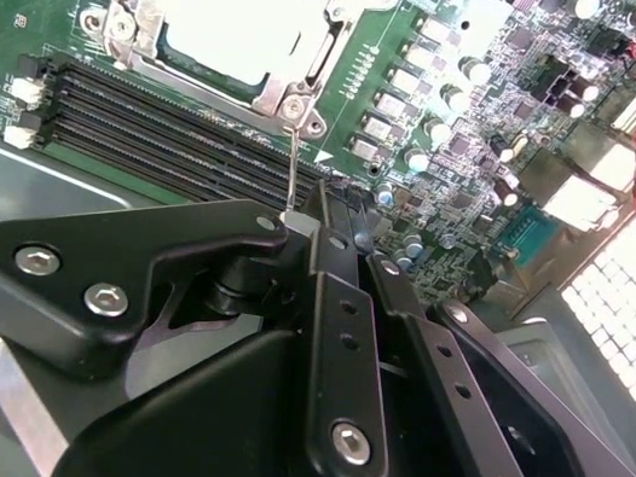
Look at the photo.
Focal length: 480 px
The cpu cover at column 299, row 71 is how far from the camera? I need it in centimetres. 18.2
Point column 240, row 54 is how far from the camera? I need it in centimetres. 17.7
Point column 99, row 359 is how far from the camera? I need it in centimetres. 6.7
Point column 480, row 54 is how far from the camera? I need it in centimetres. 18.7
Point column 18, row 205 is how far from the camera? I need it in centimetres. 20.3
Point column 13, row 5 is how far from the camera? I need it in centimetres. 17.3
